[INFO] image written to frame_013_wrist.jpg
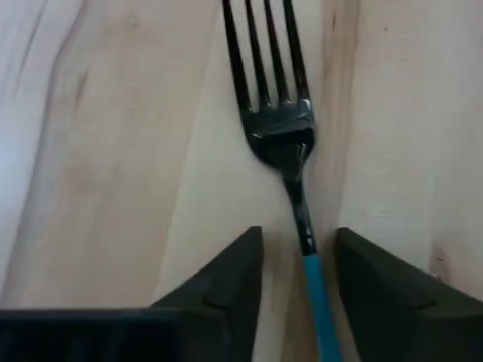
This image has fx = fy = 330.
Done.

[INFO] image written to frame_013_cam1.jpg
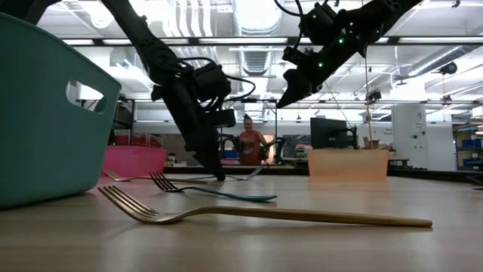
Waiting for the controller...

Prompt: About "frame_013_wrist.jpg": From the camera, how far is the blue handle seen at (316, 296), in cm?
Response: 8.4

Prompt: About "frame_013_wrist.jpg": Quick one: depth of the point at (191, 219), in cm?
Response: 9.0

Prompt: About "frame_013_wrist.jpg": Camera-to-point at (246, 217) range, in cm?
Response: 8.9

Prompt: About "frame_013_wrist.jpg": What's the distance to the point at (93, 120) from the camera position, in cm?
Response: 9.6

